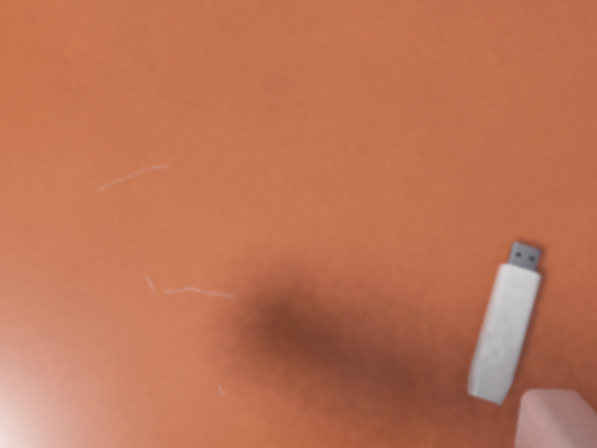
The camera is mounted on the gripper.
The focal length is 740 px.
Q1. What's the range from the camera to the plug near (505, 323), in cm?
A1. The plug near (505, 323) sits about 20.6 cm away.

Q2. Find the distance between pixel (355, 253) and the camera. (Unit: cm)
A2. Somewhere near 21.5 cm.

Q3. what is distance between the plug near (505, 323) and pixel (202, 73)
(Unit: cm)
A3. They're about 11.2 cm apart.

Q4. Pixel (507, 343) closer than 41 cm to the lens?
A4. Yes.

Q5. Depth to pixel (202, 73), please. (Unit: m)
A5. Depth: 0.222 m.

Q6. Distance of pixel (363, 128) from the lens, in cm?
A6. Pixel (363, 128) sits about 22.0 cm away.

